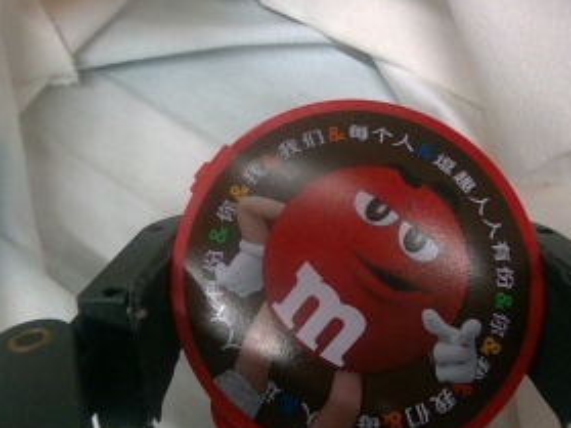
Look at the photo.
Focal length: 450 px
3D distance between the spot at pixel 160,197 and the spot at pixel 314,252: 0.117 meters
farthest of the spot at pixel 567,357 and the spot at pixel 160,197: the spot at pixel 160,197
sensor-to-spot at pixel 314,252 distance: 0.079 meters
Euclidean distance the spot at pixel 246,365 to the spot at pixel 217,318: 0.009 meters
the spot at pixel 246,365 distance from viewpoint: 0.076 meters
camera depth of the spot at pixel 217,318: 0.078 meters
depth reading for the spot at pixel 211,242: 0.080 meters
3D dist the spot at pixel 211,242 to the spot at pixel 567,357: 0.063 meters
